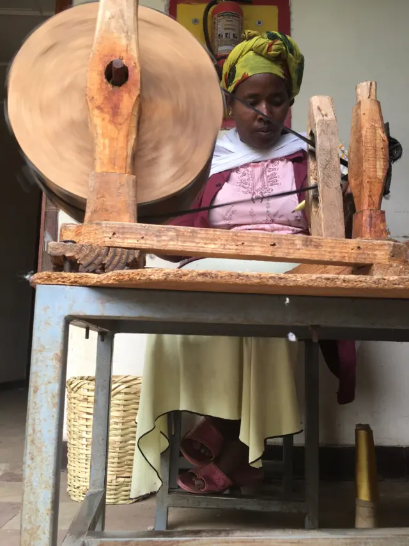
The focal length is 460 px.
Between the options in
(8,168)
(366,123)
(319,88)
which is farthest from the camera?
(8,168)

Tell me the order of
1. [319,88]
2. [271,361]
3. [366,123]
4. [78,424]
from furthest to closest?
[319,88] > [78,424] > [271,361] > [366,123]

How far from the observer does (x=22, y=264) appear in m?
4.76

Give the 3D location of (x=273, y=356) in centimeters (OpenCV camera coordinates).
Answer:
(18, 22, 119)

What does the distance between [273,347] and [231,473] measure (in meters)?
0.39

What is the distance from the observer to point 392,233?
1.89 metres

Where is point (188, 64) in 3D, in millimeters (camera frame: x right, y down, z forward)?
(-28, -358, 798)

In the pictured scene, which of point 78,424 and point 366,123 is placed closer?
point 366,123

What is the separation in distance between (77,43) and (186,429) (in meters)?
1.33

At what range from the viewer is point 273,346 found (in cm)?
120

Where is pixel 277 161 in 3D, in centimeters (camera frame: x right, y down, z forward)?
(18, -28, 117)

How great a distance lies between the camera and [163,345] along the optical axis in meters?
1.21

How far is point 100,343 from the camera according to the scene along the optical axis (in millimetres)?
1056

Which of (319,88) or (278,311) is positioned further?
(319,88)

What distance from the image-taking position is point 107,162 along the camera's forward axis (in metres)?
0.66

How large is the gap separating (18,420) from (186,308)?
2.53 m

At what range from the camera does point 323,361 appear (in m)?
1.78

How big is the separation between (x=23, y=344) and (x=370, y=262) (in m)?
4.44

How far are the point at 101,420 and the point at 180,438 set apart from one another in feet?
1.31

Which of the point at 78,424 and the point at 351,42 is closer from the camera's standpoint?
the point at 78,424

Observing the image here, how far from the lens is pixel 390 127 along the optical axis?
76.3 inches

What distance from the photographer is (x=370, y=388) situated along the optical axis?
1800 millimetres

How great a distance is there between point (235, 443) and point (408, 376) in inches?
34.3
